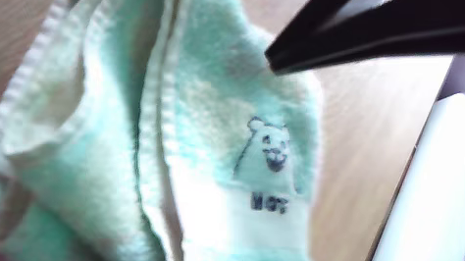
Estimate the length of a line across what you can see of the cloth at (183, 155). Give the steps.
True span ≈ 12.1 cm
Endpoints: (20, 68), (306, 222)
Apparent span = √((306 − 20)² + (222 − 68)²) = 325 px
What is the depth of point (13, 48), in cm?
15.6
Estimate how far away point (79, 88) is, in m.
0.13
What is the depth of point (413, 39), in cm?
14.7
